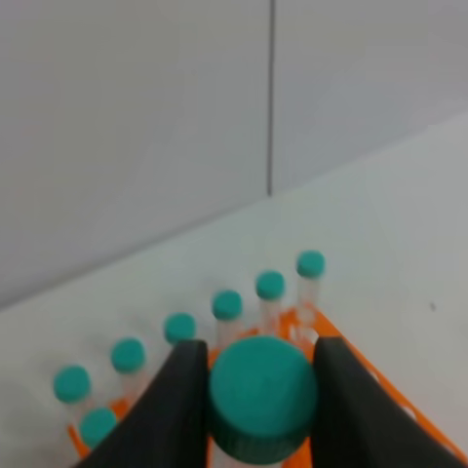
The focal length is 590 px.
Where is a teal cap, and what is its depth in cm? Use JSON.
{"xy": [263, 382], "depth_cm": 10.8}
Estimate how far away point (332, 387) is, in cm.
10.1
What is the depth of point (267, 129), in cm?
64.5
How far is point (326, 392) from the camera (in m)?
0.107
